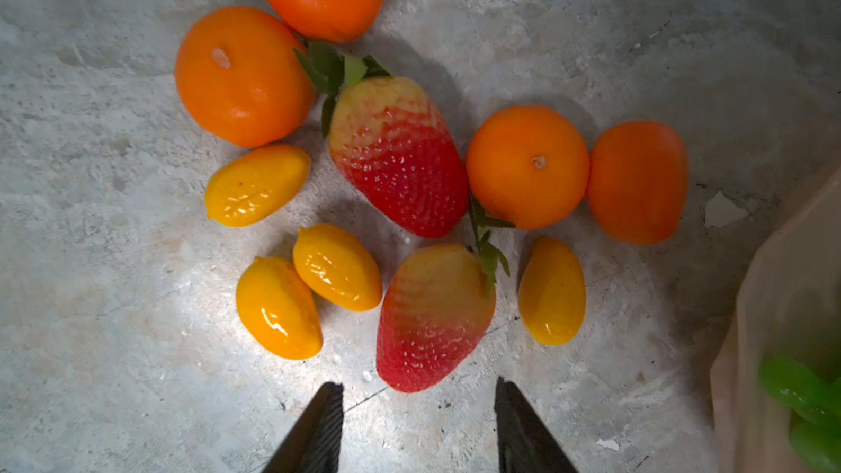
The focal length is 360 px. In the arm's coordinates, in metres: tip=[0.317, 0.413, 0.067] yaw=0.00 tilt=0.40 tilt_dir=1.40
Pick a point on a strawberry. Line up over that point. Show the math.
Strawberry: pixel (441, 294)
Spot straight below the gripper: (405, 345)
Error right in the picture ≈ 0.012 m
Error up in the picture ≈ 0.018 m
Picture right, in the arm's axes = (cos(yaw), sin(yaw)) = (cos(0.00), sin(0.00)) = (1.000, 0.000)
Picture up, in the arm's axes = (-sin(yaw), cos(yaw)) = (0.000, 1.000)
Move = error right × picture right + error up × picture up = 0.012 × (1.000, 0.000) + 0.018 × (0.000, 1.000) = (0.012, 0.018) m
Target = tip + move = (0.317, 0.413) + (0.012, 0.018) = (0.329, 0.431) m
Distance to move = √(0.012² + 0.018²) = 0.022 m
Already lined up (within 0.02 m)? 0.022 ≥ 0.02, so no
